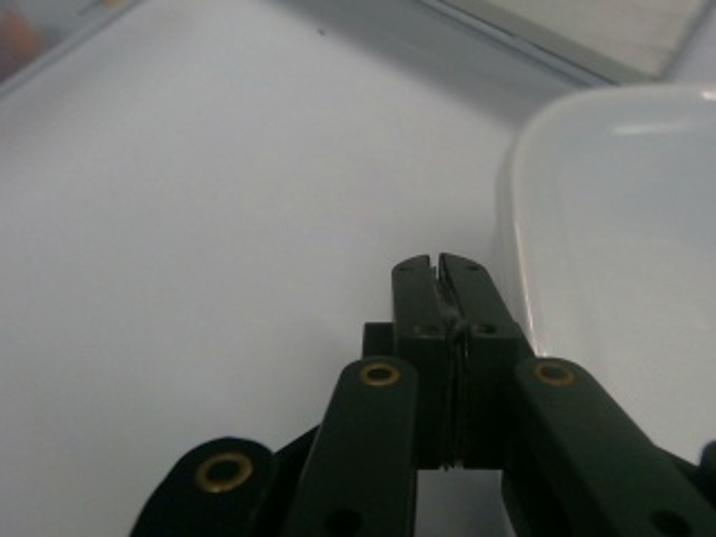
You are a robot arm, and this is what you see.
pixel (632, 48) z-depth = 186 mm.
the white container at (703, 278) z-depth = 157 mm.
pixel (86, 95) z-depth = 218 mm.
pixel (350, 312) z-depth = 164 mm.
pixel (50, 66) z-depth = 227 mm.
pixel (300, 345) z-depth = 160 mm.
